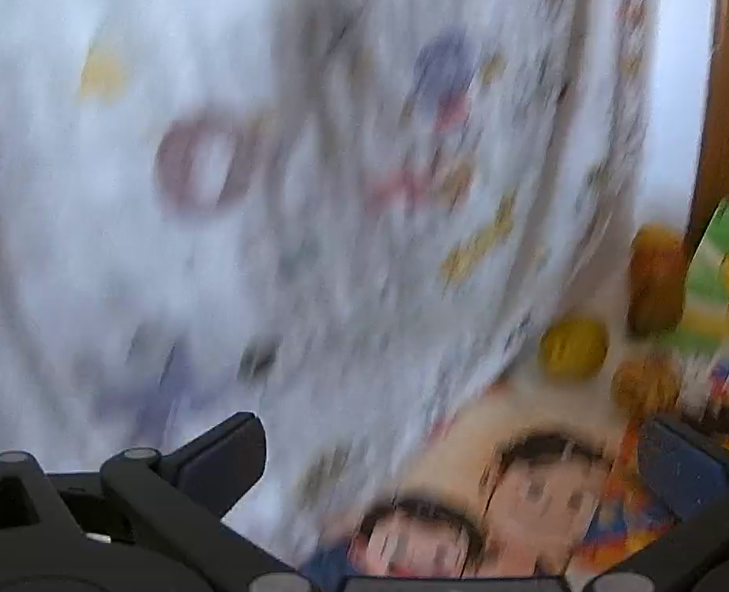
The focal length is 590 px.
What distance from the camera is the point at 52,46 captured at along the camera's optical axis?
13.0 centimetres

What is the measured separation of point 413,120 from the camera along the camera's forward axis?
0.788ft

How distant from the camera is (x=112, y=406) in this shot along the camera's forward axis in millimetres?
176

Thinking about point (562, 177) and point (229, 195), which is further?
point (562, 177)

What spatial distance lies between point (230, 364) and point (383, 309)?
8.3cm

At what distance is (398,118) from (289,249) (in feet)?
0.238

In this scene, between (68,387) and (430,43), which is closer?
(68,387)

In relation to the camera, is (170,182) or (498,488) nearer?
(170,182)

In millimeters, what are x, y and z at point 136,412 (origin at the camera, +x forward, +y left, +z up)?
(184, 77, -39)

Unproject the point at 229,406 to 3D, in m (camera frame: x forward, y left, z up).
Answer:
(0.213, 0.051, -0.041)

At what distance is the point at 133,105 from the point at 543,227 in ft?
1.053

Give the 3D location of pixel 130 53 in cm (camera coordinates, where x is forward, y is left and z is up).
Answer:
(14.5, 6.8, 6.6)

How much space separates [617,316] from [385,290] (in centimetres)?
37.1

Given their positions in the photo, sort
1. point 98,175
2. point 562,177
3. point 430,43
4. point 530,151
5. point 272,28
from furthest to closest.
point 562,177 → point 530,151 → point 430,43 → point 272,28 → point 98,175

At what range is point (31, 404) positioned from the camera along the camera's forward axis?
155mm

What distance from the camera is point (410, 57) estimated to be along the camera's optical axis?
0.745 ft

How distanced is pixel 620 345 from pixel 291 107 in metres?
0.423

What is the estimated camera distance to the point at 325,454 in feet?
0.858

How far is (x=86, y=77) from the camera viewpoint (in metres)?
0.140

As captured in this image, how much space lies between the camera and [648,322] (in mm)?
498

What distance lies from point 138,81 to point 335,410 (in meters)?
0.164

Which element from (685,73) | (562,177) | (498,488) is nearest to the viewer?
(498,488)

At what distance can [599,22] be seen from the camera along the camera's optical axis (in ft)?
1.245
